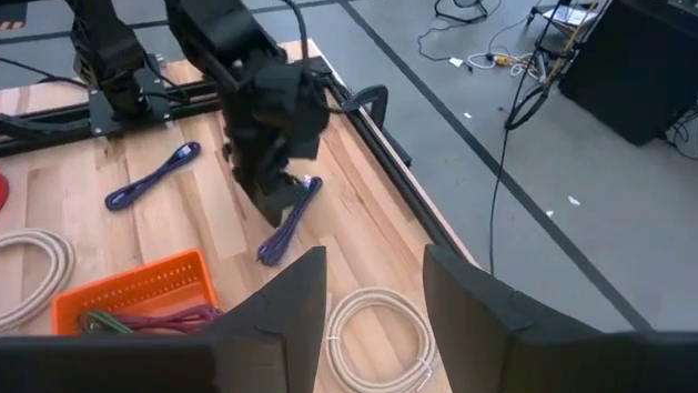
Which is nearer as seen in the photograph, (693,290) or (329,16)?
(693,290)

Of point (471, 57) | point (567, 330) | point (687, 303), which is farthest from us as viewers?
point (471, 57)

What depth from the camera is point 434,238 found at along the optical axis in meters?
0.535

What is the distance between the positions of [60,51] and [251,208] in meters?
2.308

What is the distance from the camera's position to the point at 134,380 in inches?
1.39

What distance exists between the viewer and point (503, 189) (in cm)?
174.6

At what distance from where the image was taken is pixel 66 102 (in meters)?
0.637

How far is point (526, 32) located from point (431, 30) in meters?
0.742

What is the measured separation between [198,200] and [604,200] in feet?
6.297

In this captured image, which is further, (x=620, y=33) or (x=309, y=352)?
(x=620, y=33)

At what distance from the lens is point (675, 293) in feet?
4.907

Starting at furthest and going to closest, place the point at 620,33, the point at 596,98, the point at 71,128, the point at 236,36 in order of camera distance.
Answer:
the point at 596,98 → the point at 620,33 → the point at 71,128 → the point at 236,36

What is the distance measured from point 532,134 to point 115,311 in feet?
6.938

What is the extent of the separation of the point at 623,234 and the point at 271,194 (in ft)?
6.038

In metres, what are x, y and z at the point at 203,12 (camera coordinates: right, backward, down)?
(-0.136, -0.335, -0.172)

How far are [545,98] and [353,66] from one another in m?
1.111

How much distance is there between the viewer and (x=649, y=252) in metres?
1.604

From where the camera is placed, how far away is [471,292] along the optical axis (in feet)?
0.247

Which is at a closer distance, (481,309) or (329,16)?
(481,309)

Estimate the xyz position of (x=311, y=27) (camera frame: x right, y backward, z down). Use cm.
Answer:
(-26.4, -251.8, -118.4)

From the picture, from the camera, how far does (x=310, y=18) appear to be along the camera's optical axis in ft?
8.527

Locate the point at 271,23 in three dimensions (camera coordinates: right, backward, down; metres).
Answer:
(-0.537, -2.484, -1.194)

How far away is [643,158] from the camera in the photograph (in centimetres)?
198.3
